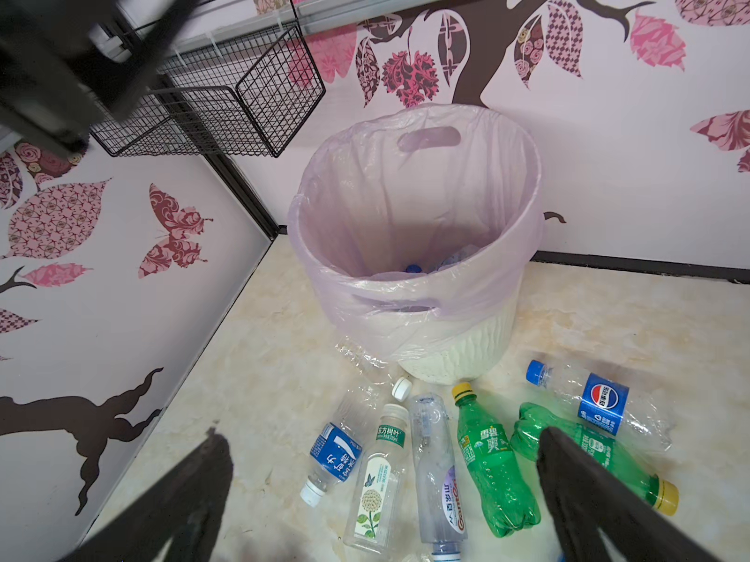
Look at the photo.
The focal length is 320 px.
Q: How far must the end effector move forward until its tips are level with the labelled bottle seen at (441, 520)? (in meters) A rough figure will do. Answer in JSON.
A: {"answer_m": 0.14}
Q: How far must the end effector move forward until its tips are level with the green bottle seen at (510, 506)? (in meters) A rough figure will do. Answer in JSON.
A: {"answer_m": 0.14}
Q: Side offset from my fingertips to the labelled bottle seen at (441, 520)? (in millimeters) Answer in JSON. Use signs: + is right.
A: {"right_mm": 70}
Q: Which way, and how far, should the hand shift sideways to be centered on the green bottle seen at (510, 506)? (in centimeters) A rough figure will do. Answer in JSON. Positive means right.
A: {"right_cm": 14}
